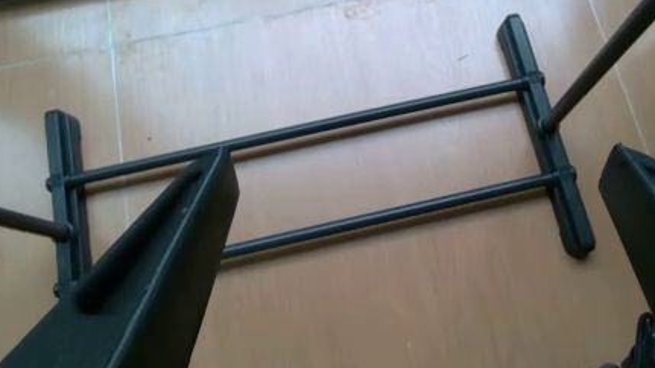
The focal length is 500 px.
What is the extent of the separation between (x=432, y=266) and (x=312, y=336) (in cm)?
19.4

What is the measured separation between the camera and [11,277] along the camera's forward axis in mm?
766

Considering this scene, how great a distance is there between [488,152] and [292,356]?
0.410 m

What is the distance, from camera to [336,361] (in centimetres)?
68.2

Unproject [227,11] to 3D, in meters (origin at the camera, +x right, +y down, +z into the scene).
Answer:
(-0.163, -0.287, 0.847)

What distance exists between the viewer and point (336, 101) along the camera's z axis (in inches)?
30.84

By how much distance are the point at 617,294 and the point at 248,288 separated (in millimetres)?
527

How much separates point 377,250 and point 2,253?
54.7 centimetres

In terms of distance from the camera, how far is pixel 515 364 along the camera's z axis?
2.148 ft

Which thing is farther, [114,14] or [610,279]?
[114,14]

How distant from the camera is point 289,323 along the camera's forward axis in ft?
2.308

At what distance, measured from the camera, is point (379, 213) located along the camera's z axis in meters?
0.717

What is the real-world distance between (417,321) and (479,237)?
150 millimetres

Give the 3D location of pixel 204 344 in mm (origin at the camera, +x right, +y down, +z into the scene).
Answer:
(-166, 220, 705)

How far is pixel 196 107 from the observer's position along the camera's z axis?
0.806m

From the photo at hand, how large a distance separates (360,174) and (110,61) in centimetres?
45.0

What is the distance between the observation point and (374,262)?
2.338 ft

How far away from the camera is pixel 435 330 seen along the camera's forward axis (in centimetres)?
67.8

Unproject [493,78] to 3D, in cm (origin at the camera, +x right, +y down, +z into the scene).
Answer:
(26.4, -16.9, 76.7)

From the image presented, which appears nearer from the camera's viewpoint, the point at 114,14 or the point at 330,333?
the point at 330,333
